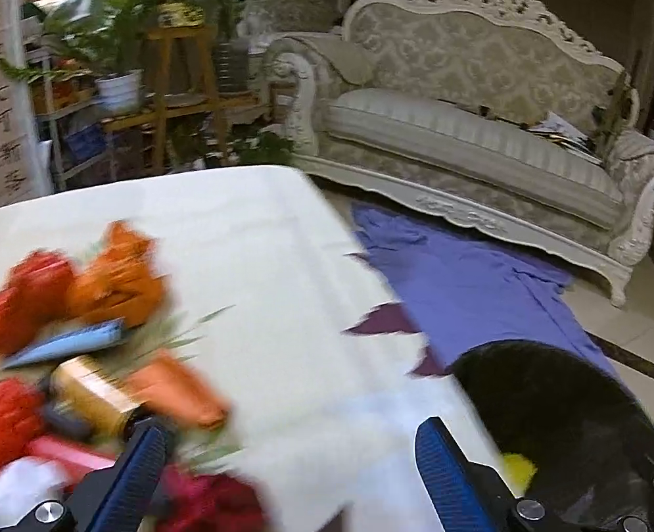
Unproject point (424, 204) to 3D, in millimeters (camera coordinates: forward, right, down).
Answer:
(1620, 403, -257)

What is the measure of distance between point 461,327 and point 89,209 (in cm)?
107.5

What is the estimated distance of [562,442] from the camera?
1.133 feet

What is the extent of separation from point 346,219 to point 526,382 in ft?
4.322

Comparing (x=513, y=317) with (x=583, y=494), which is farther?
(x=513, y=317)

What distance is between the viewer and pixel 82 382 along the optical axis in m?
0.154

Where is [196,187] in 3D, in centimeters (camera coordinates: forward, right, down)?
(37.3, -12.4, -7.8)

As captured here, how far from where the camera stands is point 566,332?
122.2cm

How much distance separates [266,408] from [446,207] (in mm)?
1529

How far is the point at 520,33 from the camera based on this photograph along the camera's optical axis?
1692 millimetres

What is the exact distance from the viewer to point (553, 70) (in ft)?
5.434

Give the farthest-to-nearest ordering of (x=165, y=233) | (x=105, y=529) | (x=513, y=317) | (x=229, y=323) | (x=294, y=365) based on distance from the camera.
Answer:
(x=513, y=317), (x=165, y=233), (x=229, y=323), (x=294, y=365), (x=105, y=529)

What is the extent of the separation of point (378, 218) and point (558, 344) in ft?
2.826

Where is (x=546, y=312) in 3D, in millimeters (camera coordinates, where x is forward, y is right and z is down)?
(1298, 796, 138)

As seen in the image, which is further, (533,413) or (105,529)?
(533,413)

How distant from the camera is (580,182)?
1.282 m

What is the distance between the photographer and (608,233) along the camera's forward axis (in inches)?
52.63

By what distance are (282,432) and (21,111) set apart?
1.186 meters

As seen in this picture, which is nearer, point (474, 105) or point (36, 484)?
point (36, 484)

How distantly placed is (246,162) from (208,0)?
2.159 feet

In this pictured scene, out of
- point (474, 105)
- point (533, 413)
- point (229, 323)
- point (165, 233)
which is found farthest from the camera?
point (474, 105)

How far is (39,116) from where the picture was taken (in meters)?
1.042

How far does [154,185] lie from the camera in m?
0.376
